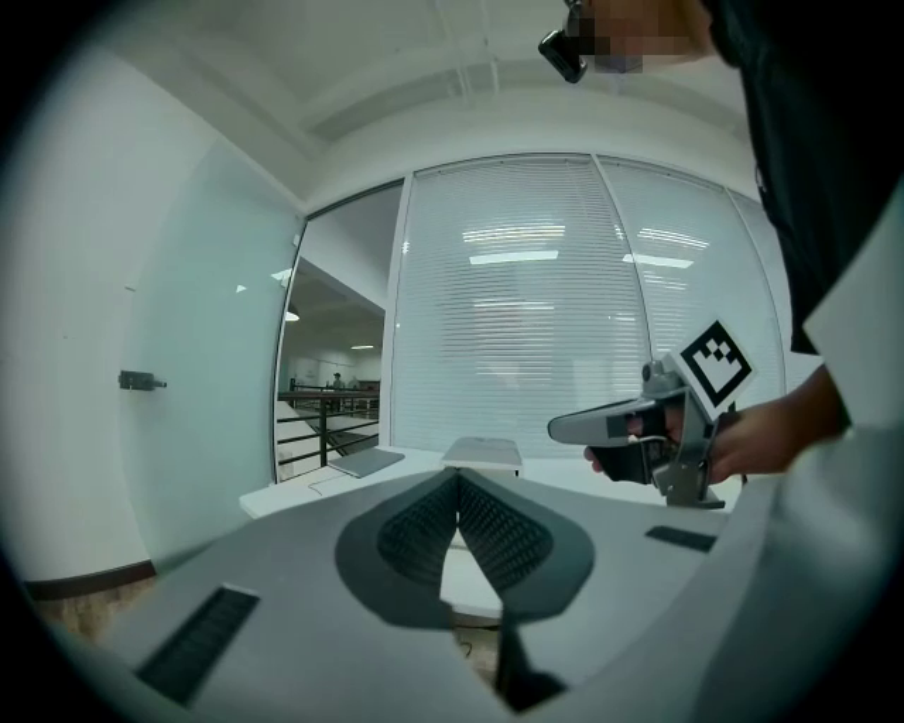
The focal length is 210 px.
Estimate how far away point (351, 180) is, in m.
1.166
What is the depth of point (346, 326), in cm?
333.8
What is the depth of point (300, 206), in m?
1.194
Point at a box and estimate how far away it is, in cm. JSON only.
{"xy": [483, 453], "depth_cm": 53.8}
